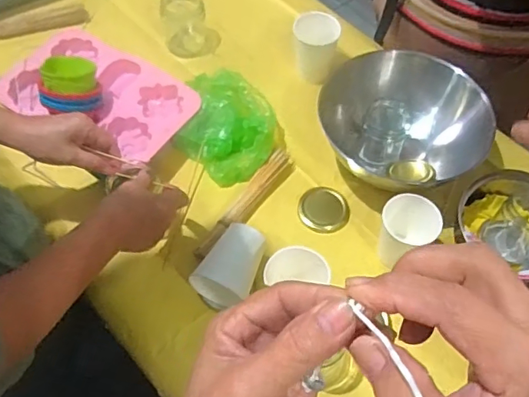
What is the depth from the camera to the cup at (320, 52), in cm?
77.1
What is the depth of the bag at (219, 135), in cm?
72.8
